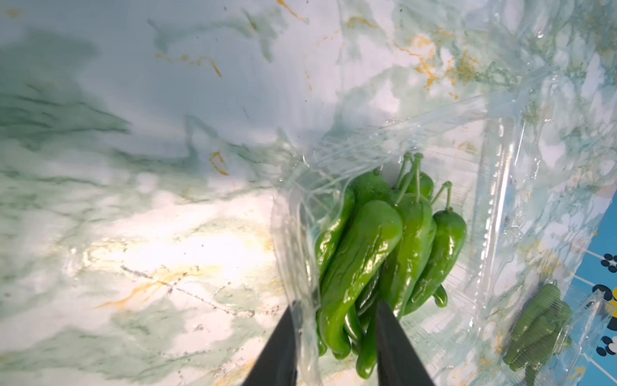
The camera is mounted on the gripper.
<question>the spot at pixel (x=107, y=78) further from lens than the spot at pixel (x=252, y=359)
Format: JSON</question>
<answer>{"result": false}</answer>
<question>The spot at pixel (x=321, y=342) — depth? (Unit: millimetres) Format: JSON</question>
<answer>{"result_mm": 157}</answer>
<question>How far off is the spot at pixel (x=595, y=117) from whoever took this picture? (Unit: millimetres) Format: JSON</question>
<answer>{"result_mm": 280}</answer>
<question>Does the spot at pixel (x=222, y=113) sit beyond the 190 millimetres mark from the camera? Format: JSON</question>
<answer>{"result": false}</answer>
